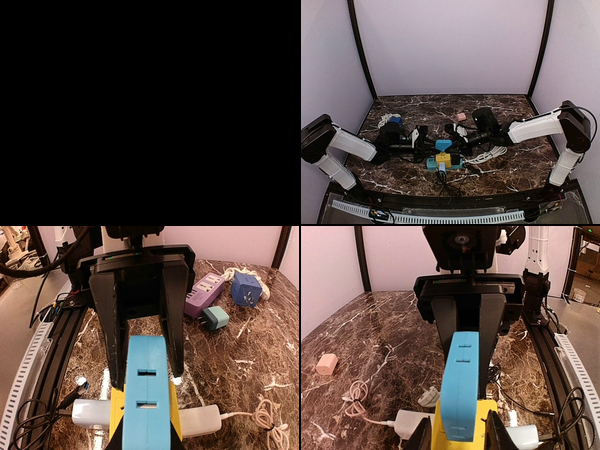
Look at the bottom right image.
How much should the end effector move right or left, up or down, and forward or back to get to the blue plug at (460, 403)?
Roughly 0.2 inches right, 1.4 inches up and 0.6 inches back.

